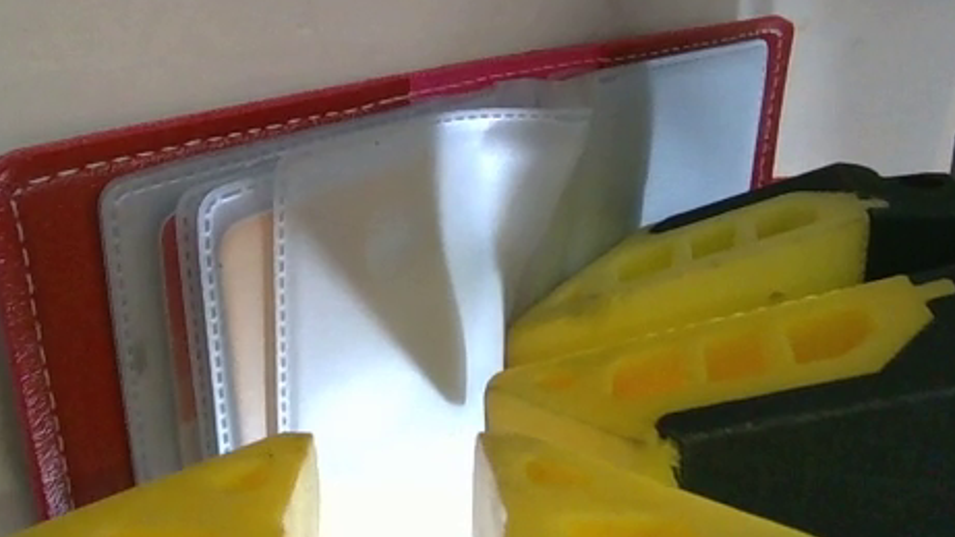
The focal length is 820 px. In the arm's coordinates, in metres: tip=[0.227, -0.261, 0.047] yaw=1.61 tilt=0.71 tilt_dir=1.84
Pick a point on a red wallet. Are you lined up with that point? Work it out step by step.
Red wallet: at (38, 193)
Where the gripper would land if lowered straight down: (294, 398)
Error right in the image ≈ -0.028 m
Error up in the image ≈ 0.034 m
Image right, in the arm's axes = (cos(yaw), sin(yaw)) = (cos(1.61), sin(1.61)) = (-0.039, 0.999)
Image up, in the arm's axes = (-sin(yaw), cos(yaw)) = (-0.999, -0.039)
Move = error right × image right + error up × image up = -0.028 × (-0.039, 0.999) + 0.034 × (-0.999, -0.039) = (-0.033, -0.029) m
New position = tip + move = (0.227, -0.261) + (-0.033, -0.029) = (0.194, -0.290) m
Length of the move = √((-0.033)² + (-0.029)²) = 0.044 m
Lined up (within 0.02 m)? 0.044 ≥ 0.02, so no
